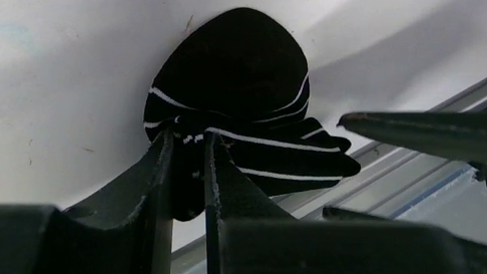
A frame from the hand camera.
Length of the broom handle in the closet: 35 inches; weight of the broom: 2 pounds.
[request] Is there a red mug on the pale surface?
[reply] no, there isn't one
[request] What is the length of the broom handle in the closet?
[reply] 35 inches
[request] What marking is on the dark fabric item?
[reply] thin white stripes
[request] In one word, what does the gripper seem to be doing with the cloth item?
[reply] grasping
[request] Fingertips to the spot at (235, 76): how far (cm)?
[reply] Estimated at 3.0 cm.
